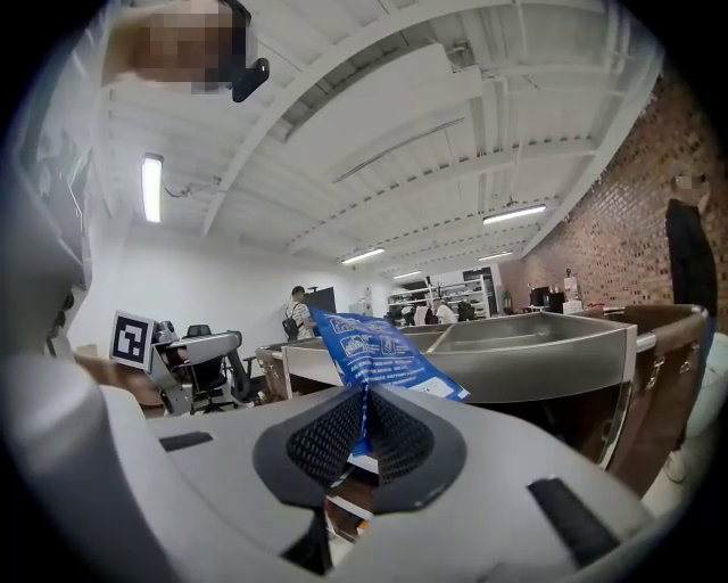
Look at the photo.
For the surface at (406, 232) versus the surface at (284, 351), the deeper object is the surface at (406, 232).
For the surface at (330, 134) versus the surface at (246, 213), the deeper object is the surface at (246, 213).
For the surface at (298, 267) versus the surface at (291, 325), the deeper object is the surface at (298, 267).
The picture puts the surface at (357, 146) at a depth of 127 centimeters.
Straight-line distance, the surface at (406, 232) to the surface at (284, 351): 408 centimeters.
